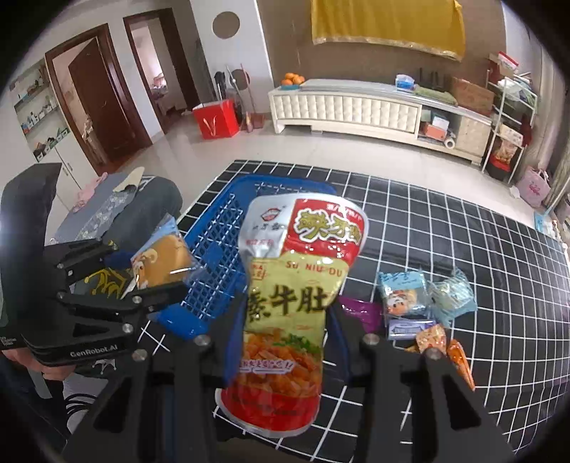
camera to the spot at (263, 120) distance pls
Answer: 1.88 meters
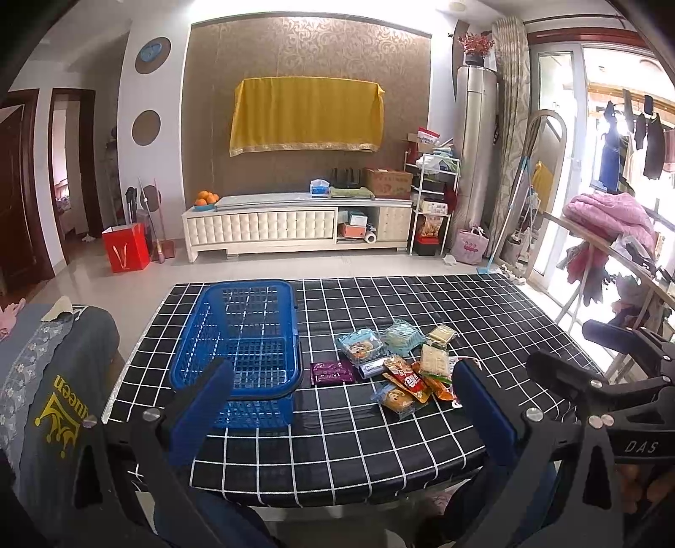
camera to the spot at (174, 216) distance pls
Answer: 1.84 meters
